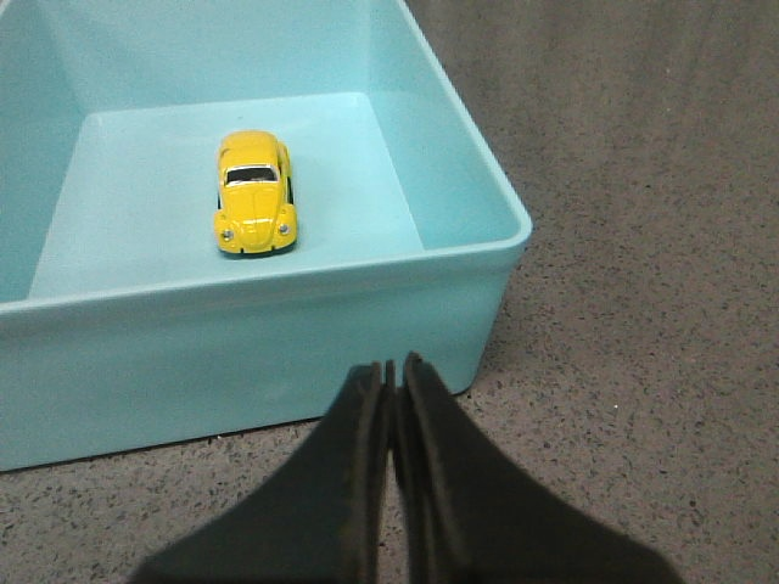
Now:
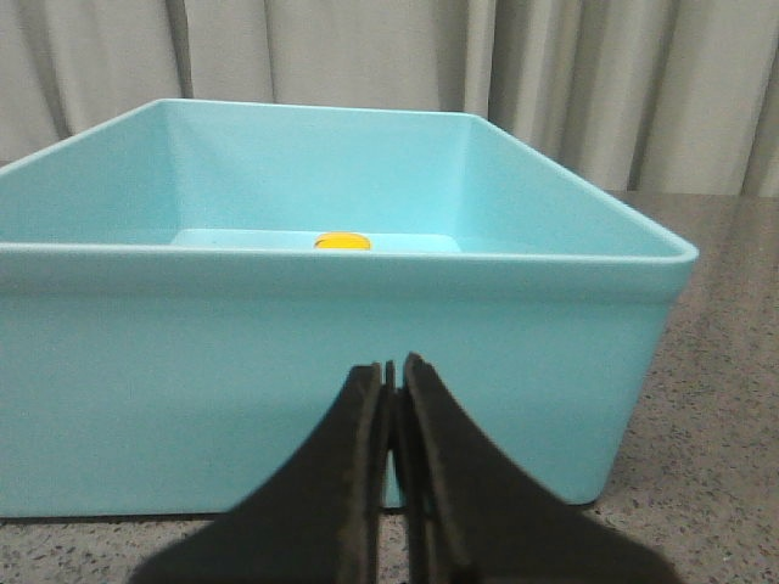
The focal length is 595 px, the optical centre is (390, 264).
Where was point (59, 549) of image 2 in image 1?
[49, 490]
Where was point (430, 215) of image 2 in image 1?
[341, 72]
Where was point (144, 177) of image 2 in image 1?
[29, 83]
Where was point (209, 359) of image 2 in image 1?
[130, 363]
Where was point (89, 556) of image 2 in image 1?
[75, 492]
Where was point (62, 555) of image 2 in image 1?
[53, 494]
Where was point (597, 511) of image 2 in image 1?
[468, 396]
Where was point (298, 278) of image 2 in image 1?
[188, 305]
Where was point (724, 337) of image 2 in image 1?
[606, 197]
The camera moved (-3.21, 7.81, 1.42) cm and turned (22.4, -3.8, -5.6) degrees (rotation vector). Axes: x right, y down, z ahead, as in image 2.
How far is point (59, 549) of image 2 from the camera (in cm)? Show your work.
Same point in image 1: (49, 490)
Lens distortion: small
Without the rotation = (49, 490) rotated by (-22.4, 3.8, 5.6) degrees = (-16, 757)
Parallax in y = 757 − 549 = 208 px
Pixels from centre = 757 − 264 = 493 px
Depth = (focal length × move down − pixels from centre × move ahead) ÷ parallax = (595 × 7.81 − 493 × 1.42) ÷ 208 = (4646.95 − 700.06) ÷ 208 = 3946.89 ÷ 208 = 19.0 cm
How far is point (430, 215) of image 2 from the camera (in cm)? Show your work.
Same point in image 1: (341, 72)
Lens distortion: small
Without the rotation = (341, 72) rotated by (-22.4, 3.8, 5.6) degrees = (389, 309)
Parallax in y = 309 − 215 = 94 px
Pixels from centre = 309 − 264 = 45 px
Depth = (focal length × move down − pixels from centre × move ahead) ÷ parallax = (595 × 7.81 − 45 × 1.42) ÷ 94 = (4646.95 − 63.9) ÷ 94 = 4583.05 ÷ 94 = 48.8 cm
